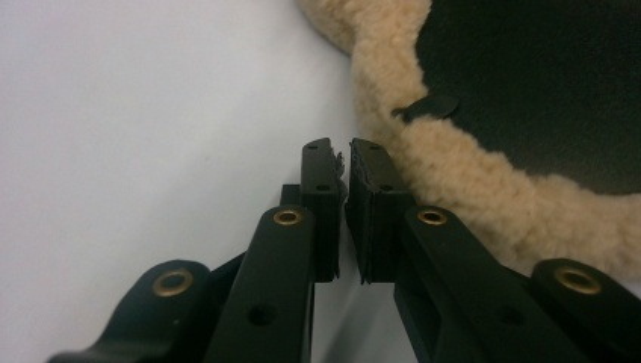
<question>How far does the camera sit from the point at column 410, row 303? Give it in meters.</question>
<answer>0.072</answer>
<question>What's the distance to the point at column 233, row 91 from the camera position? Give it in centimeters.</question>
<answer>13.4</answer>
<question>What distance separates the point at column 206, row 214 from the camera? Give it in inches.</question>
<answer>4.4</answer>
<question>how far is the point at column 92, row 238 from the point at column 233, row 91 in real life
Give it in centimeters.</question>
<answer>7.4</answer>
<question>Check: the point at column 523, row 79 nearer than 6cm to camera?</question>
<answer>no</answer>
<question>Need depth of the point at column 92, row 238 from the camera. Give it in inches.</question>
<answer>4.2</answer>
